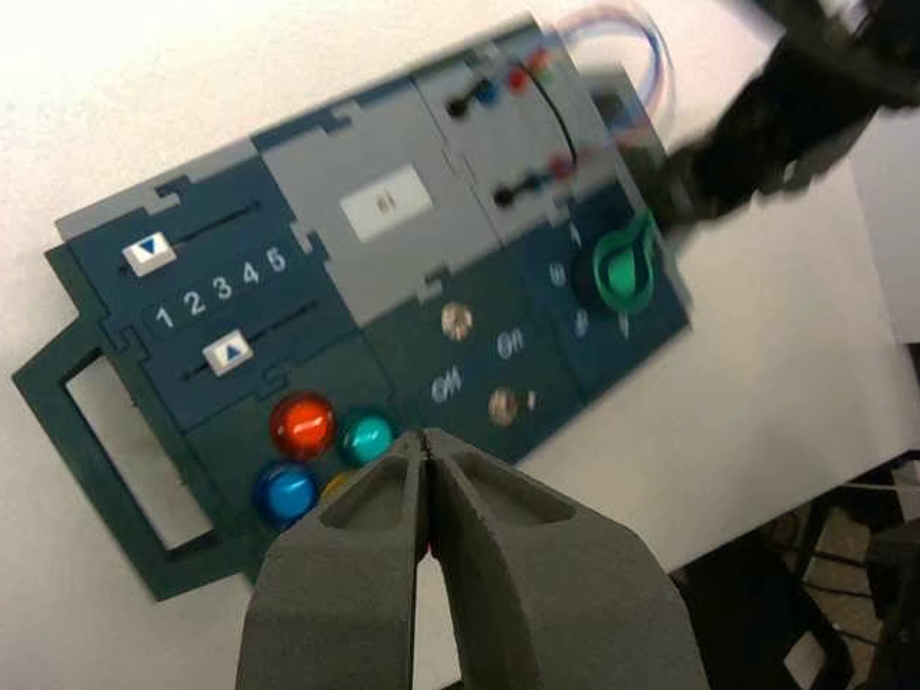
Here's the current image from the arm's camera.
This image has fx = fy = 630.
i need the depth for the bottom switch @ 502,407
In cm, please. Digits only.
34.2

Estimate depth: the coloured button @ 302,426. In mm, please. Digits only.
291

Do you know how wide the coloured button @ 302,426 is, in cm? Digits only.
3.1

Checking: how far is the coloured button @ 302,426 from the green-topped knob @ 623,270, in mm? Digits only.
208

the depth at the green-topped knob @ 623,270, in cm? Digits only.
36.2

